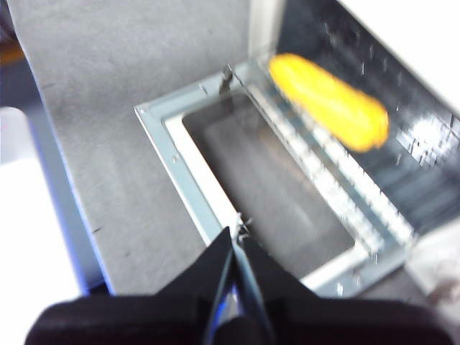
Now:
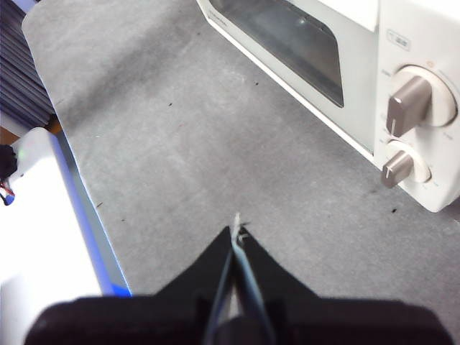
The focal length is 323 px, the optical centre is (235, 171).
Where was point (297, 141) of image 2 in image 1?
[324, 212]
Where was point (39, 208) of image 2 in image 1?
[9, 216]
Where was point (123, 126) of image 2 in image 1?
[133, 142]
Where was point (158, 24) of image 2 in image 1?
[184, 35]
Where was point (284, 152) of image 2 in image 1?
[312, 220]
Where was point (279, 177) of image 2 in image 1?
[306, 246]
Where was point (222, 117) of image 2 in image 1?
[250, 165]
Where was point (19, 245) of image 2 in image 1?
out of view
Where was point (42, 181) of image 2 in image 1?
[17, 181]
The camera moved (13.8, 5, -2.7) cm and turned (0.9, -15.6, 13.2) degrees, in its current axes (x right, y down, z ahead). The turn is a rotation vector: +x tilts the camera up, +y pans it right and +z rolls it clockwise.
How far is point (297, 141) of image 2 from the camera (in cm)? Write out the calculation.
Same point in image 1: (324, 212)
Lens distortion: small
Without the rotation = (324, 212) rotated by (-0.9, 15.6, -13.2) degrees = (438, 188)
Parallax in x = 438 - 297 = 141 px
Pixels from centre = 438 - 235 = 203 px
Depth = (focal length * move right - pixels from centre * move ahead) / parallax = (323 * 13.8 - 203 * (-2.7)) / 141 = (4457.4 - (-548.1)) / 141 = 5005.5 / 141 = 35.5 cm
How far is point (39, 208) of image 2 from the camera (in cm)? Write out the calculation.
Same point in image 1: (9, 216)
Lens distortion: small
Without the rotation = (9, 216) rotated by (-0.9, 15.6, -13.2) degrees = (134, 250)
Parallax in x = 134 - 39 = 95 px
Pixels from centre = 134 - 235 = -101 px
Depth = (focal length * move right - pixels from centre * move ahead) / parallax = (323 * 13.8 - (-101) * (-2.7)) / 95 = (4457.4 - 272.7) / 95 = 4184.7 / 95 = 44.0 cm
